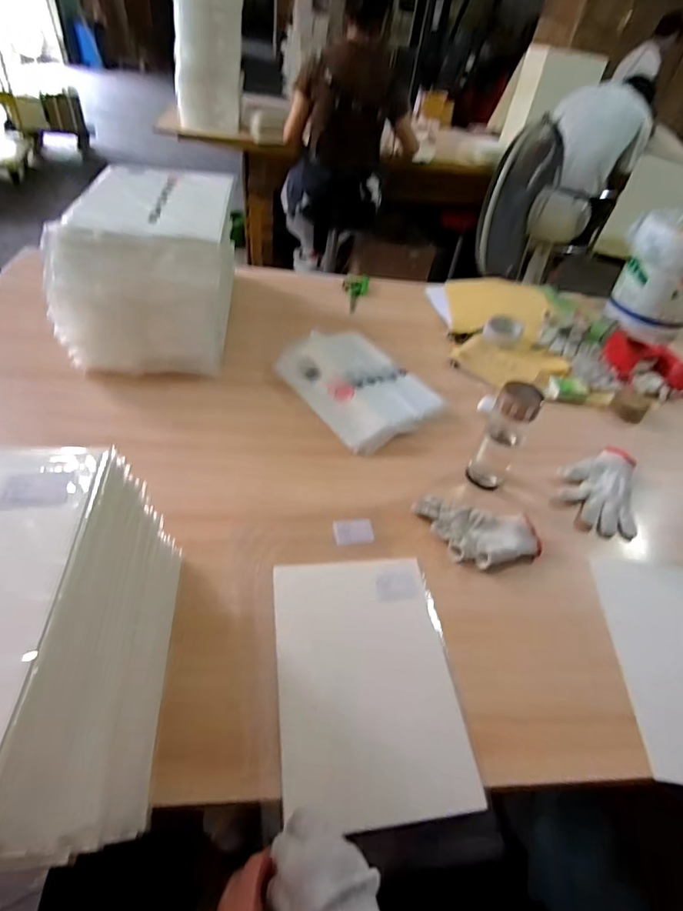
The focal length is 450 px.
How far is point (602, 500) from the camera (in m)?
0.77
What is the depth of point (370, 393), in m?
0.88
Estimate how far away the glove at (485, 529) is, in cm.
68.0
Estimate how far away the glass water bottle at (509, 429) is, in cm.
72.3
